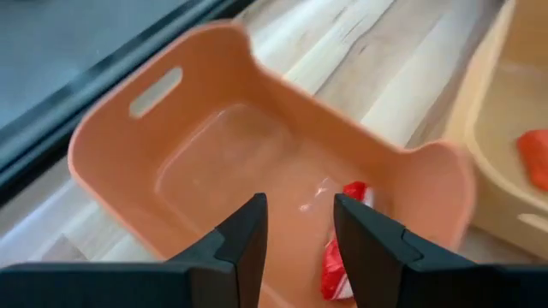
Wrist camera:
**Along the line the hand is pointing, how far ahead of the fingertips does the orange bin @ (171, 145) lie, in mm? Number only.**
122

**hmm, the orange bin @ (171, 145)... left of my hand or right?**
left

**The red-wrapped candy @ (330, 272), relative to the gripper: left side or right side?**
right

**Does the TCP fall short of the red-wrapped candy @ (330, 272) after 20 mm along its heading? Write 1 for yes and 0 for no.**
1

